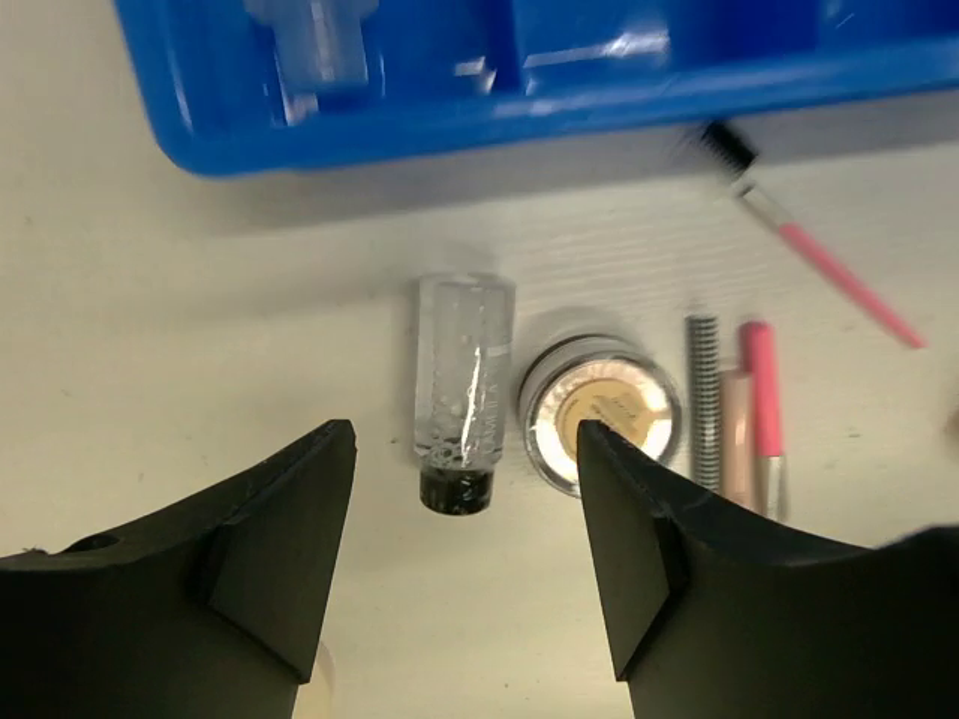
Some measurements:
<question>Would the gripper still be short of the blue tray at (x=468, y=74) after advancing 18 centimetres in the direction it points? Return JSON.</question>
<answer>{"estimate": false}</answer>
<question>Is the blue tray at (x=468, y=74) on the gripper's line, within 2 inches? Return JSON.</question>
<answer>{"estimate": true}</answer>
